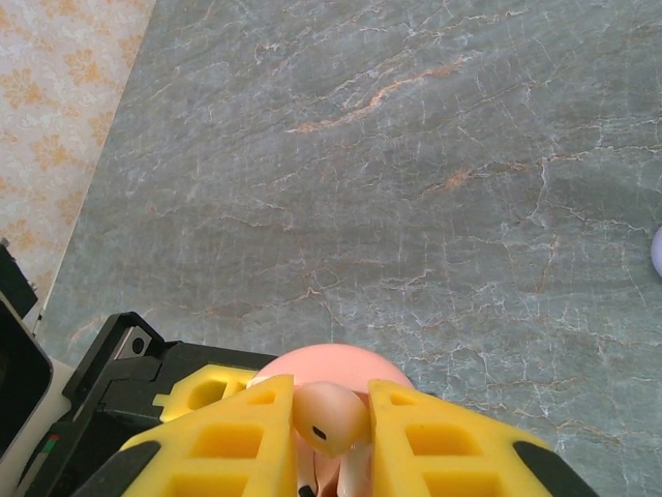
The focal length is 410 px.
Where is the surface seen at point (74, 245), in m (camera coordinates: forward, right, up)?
(0.587, -0.381, -0.001)

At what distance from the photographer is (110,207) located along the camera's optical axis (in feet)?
1.833

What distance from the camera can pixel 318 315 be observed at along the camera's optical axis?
34.7 cm

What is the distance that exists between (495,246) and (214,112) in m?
0.364

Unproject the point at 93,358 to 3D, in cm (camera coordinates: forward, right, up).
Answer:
(14.2, -8.5, -4.0)

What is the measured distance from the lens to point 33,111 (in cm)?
59.5

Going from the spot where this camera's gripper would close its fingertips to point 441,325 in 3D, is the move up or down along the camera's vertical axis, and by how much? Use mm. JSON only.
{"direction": "down", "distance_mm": 23}

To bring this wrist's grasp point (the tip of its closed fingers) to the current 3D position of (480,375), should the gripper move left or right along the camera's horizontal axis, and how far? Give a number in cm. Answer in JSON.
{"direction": "right", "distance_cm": 9.7}

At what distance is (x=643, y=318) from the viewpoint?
0.763 ft

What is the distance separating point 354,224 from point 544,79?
180mm

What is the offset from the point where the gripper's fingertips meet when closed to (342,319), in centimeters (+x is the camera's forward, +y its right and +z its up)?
(24.0, 0.6, -2.6)

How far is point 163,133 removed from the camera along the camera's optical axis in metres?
0.530

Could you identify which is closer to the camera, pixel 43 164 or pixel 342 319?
pixel 342 319

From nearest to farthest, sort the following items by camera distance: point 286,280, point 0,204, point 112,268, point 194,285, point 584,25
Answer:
point 584,25
point 286,280
point 194,285
point 112,268
point 0,204

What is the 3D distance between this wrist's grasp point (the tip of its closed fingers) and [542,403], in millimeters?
211

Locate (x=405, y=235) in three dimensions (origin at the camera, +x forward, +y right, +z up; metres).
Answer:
(0.321, 0.056, 0.008)

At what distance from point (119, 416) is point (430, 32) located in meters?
0.363

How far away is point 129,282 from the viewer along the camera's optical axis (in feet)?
1.633

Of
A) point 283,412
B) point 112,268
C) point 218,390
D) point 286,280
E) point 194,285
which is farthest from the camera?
point 112,268

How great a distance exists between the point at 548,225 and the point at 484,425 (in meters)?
0.237

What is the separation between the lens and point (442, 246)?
0.304 m

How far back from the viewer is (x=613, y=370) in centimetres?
23.4

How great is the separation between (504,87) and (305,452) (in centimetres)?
30.1

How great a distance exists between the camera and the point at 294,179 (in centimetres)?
39.4

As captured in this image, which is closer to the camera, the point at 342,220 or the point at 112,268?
the point at 342,220

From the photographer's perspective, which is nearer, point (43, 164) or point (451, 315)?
point (451, 315)

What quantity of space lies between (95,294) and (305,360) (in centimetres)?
52.5
